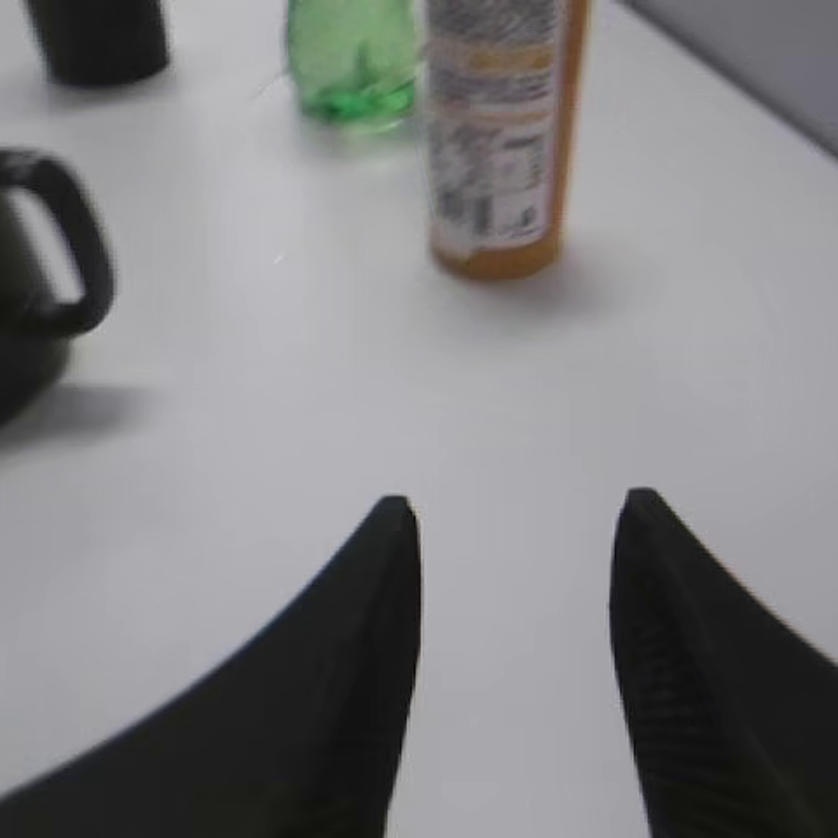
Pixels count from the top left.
The mug at pixel (20, 327) appears at a camera distance of 0.23 meters.
The sideways correction needed to align the end effector with the mug at pixel (20, 327) is 0.13 meters to the left.
